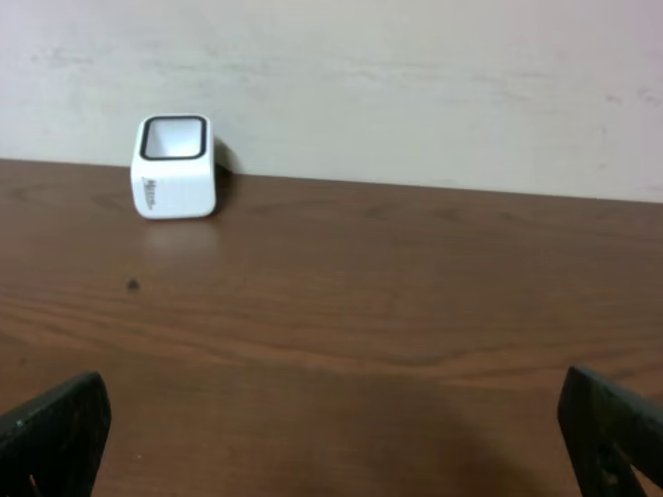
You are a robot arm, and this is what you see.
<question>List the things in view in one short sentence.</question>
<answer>There is a small white cube-like device, a brown wood-grain surface, a pale wall and two dark gripper fingers.</answer>
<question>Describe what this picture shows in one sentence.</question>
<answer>A small white cube-like object with a dark-rimmed square on it sits on a brown wood-grain surface near a pale wall, with dark gripper fingers at the lower corners.</answer>
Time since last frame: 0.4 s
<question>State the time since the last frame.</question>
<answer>The time since the last frame is 0.4 s.</answer>
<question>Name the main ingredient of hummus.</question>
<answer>Chickpeas</answer>
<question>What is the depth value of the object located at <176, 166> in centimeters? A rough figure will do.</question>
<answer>48 cm</answer>
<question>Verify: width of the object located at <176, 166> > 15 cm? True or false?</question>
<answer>False</answer>
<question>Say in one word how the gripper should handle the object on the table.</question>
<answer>Gently</answer>
